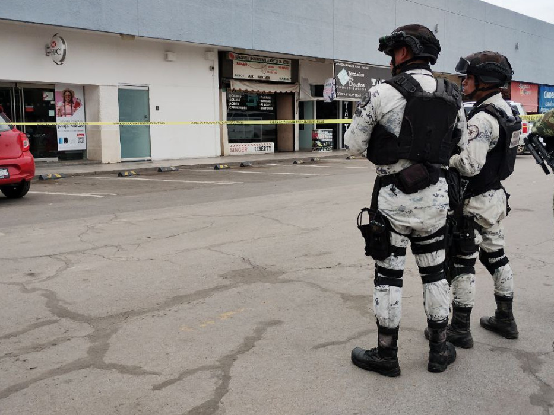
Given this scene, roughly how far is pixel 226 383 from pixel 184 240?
3908mm

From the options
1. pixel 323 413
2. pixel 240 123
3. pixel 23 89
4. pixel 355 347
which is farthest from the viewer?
pixel 240 123

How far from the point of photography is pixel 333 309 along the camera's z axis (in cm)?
461

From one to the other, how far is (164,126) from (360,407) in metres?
18.2

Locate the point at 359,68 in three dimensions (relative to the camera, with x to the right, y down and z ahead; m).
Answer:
(3.64, -6.14, 25.85)

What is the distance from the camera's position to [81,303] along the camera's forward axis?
4.85 m

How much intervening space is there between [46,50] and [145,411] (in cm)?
1585

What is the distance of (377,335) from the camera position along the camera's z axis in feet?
12.1

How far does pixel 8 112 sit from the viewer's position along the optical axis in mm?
16990

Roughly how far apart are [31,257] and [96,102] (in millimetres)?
12786

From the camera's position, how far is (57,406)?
3151mm

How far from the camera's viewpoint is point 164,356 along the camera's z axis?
3.76 m

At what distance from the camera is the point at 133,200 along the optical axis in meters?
10.7

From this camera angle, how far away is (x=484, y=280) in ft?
17.5

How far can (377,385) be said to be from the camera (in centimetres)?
335

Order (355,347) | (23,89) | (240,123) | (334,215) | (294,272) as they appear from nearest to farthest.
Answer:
(355,347) < (294,272) < (334,215) < (23,89) < (240,123)

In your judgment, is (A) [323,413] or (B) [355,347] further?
(B) [355,347]

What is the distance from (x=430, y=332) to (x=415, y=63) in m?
1.61

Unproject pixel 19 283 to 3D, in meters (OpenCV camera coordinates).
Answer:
(-2.32, 0.69, 5.41)

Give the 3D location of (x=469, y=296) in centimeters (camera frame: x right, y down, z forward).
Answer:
(127, 59, 383)

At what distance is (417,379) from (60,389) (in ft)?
6.67

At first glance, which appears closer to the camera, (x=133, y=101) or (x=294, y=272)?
(x=294, y=272)

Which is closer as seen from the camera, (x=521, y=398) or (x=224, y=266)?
(x=521, y=398)
